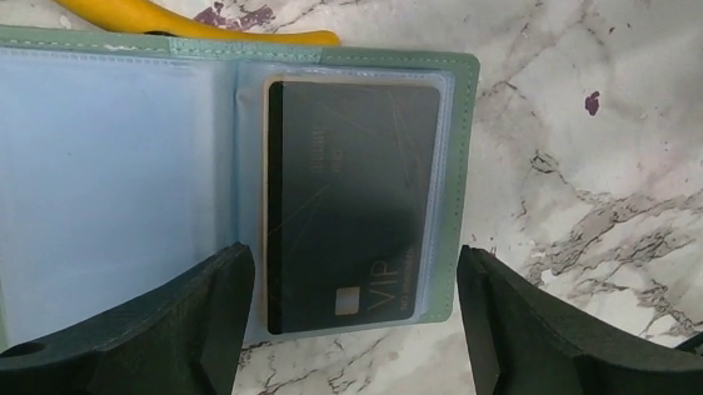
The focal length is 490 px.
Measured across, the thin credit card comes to two inches.
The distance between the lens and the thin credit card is six inches.
